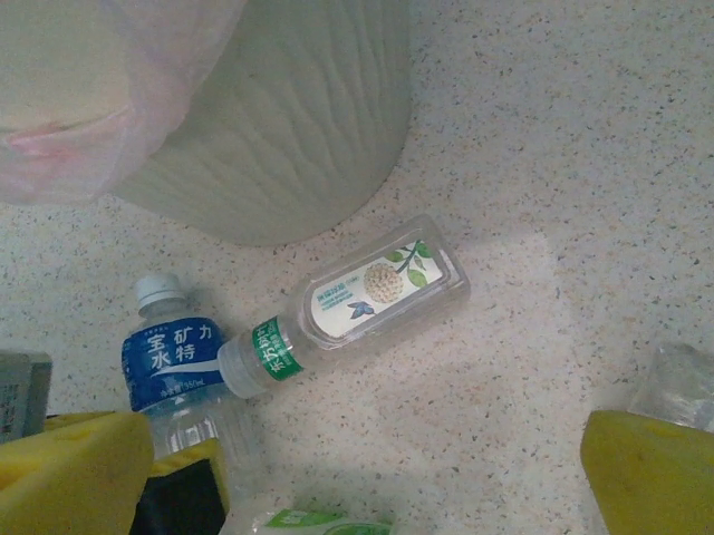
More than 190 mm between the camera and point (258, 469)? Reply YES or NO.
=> YES
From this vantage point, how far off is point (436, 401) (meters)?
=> Approximately 0.288 m.
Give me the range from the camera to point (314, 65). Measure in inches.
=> 6.5 in or so.
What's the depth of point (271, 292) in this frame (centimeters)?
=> The depth is 32.7 cm.
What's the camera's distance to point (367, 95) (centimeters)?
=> That's 21.7 cm.
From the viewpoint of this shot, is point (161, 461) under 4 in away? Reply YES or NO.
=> NO
